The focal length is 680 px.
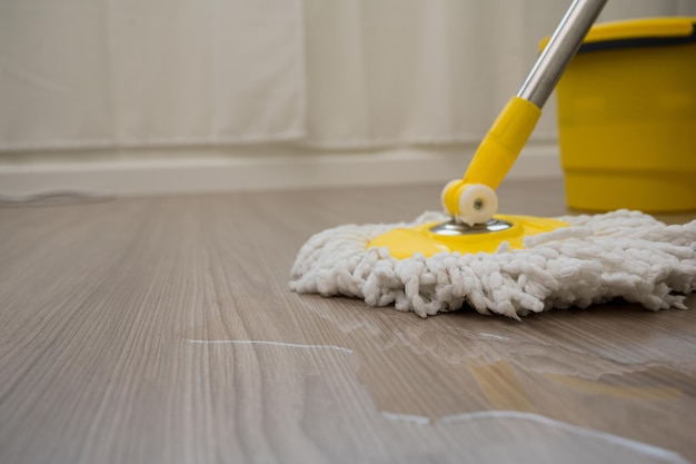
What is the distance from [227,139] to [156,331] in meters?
1.44

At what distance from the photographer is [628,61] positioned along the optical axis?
3.80ft

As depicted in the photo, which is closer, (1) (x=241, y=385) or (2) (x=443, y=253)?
(1) (x=241, y=385)

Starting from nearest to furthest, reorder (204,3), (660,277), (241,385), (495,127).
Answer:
(241,385) < (660,277) < (495,127) < (204,3)

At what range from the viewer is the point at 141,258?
93 cm

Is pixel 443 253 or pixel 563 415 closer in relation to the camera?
pixel 563 415

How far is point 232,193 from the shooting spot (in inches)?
77.1

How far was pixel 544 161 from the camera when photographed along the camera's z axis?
2.15 m

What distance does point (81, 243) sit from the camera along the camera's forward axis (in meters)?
1.10

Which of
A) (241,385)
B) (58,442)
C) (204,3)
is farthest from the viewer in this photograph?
(204,3)

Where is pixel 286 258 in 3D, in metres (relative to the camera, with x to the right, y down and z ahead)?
(-0.08, 0.03, 0.88)

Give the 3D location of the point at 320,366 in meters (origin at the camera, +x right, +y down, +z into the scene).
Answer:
(-0.02, 0.09, 0.45)

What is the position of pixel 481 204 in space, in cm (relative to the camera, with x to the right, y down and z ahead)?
(13, -3, 67)

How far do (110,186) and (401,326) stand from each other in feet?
5.22

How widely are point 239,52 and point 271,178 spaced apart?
14.5 inches

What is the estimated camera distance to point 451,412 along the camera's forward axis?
1.19 feet

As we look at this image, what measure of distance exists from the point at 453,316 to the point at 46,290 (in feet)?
1.46

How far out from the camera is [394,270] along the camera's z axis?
59cm

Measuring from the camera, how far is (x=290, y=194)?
6.10 ft

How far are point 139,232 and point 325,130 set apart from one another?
35.4 inches

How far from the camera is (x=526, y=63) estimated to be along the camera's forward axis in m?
2.04

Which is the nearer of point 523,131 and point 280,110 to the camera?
point 523,131

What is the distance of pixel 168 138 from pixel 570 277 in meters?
1.58
